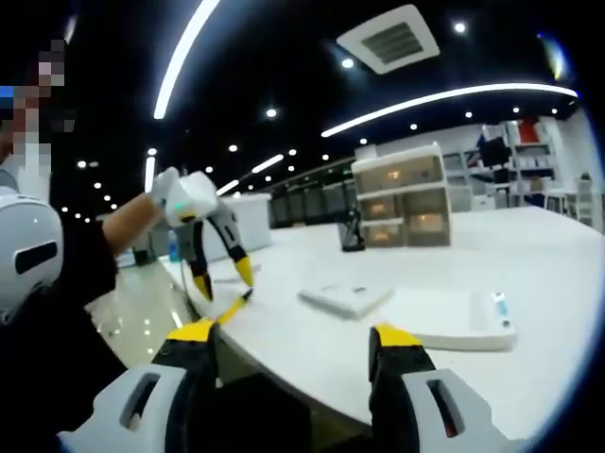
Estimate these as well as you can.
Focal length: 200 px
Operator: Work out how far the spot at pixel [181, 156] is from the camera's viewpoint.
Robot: 3.78 m
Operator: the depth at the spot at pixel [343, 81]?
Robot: 2.39 m
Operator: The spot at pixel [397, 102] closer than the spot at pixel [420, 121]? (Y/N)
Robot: Y
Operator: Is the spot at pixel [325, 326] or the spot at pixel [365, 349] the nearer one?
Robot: The spot at pixel [365, 349]
